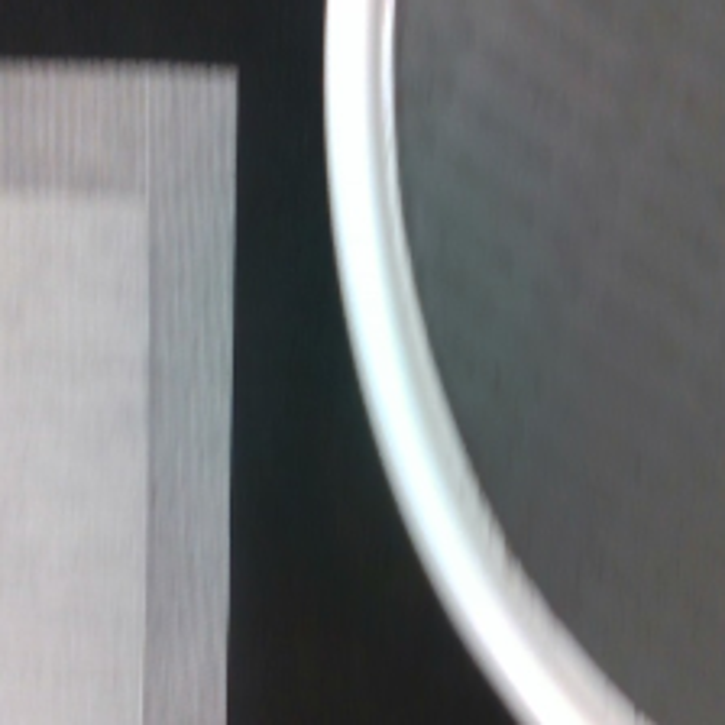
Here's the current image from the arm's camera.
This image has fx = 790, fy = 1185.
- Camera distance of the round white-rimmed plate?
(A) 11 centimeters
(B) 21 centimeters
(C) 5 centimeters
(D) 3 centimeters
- (B) 21 centimeters
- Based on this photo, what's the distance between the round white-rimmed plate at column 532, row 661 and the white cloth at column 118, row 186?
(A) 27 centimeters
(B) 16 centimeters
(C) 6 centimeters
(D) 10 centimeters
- (A) 27 centimeters
